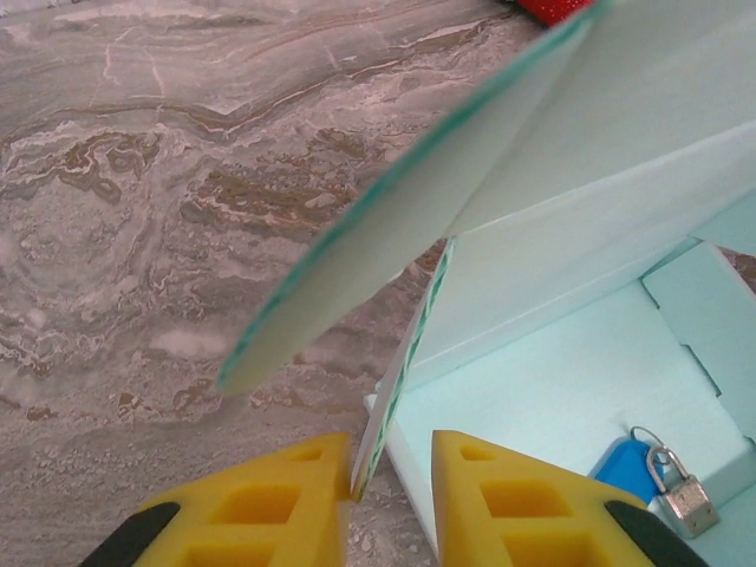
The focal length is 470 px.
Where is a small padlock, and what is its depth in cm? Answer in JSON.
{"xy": [686, 504], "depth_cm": 19.1}
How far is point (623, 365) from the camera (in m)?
0.214
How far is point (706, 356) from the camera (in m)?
0.209
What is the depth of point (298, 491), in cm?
6.8
